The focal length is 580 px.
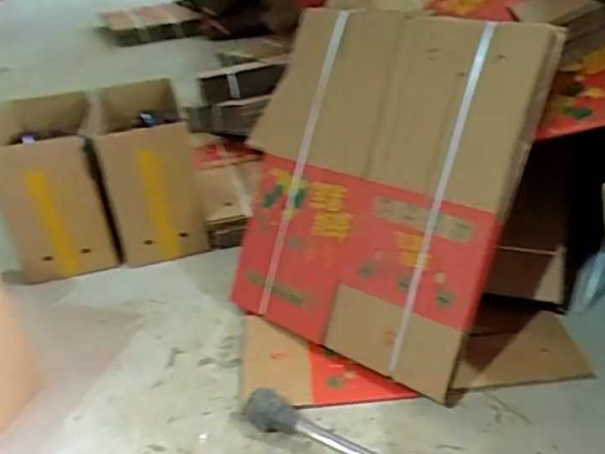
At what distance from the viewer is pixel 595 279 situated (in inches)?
47.49

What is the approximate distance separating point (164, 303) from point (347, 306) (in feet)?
1.449

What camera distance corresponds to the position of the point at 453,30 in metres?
0.996

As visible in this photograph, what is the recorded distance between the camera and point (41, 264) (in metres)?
1.332

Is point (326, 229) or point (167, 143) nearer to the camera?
point (326, 229)

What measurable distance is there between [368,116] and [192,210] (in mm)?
478

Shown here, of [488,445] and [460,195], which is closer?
[488,445]

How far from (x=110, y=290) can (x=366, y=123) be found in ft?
2.351

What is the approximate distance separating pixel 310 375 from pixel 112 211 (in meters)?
0.596

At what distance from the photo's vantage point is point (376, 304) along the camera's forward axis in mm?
1024

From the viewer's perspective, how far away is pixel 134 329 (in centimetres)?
119.4

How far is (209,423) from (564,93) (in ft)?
2.698

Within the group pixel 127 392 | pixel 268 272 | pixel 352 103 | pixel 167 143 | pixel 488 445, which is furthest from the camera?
pixel 352 103

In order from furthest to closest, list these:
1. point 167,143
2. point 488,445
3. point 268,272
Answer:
point 167,143, point 268,272, point 488,445

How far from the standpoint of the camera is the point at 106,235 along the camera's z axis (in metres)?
1.339

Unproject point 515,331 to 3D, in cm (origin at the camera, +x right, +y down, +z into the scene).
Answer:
(42.3, 20.7, 114.1)

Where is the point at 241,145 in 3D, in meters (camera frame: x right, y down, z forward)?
(-0.182, -0.244, 1.750)

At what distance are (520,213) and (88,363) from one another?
88.5cm

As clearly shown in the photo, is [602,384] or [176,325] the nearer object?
[602,384]

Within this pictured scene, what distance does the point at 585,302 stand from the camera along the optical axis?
3.826 feet

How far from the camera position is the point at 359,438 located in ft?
3.104

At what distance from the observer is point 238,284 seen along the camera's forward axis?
3.973ft

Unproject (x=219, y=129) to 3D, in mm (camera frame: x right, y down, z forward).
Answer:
(-263, -311, 1863)
